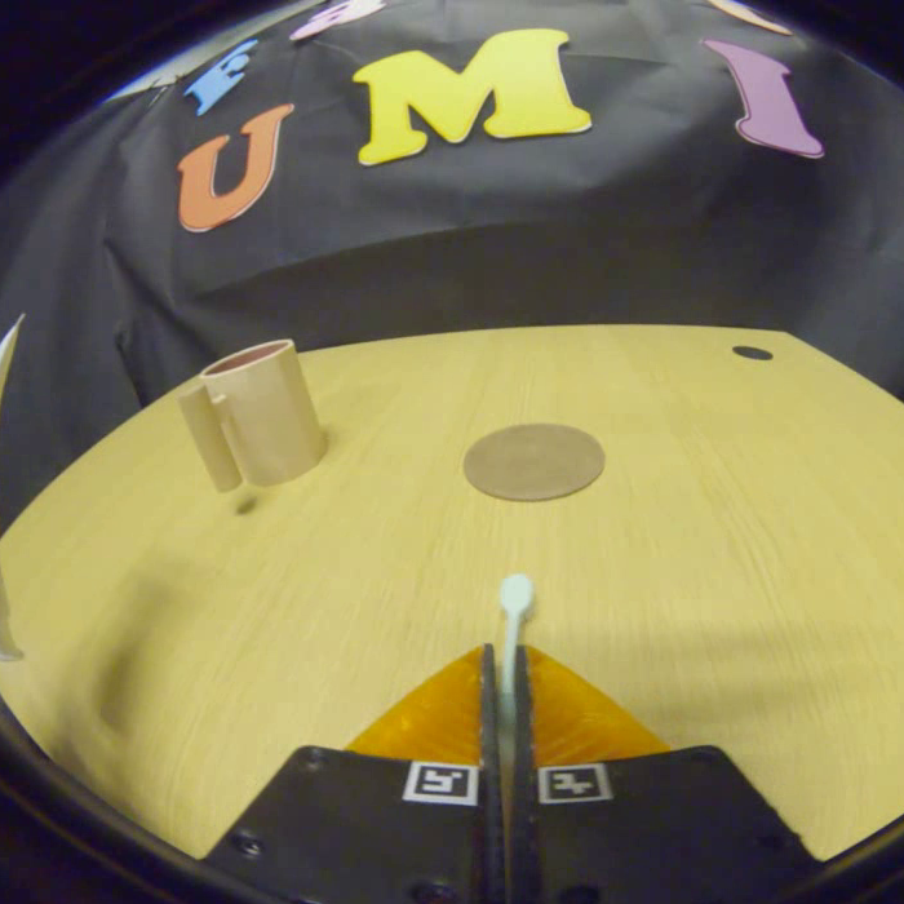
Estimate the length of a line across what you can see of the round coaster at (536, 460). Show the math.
Real size ≈ 9.1 cm
Opposite edges: (464, 462), (603, 462)
Apparent size = 603 - 464 = 139 px
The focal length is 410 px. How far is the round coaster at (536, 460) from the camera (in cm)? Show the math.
Distance = focal length × real size / apparent size = 410 × 9.1 / 139 = 26.8 cm
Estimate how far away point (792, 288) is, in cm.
46.4
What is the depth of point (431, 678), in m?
0.120
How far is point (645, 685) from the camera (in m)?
0.129
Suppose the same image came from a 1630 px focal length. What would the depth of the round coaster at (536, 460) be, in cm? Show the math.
Distance = focal length × real size / apparent size = 1630 × 9.1 / 139 = 106.7 cm
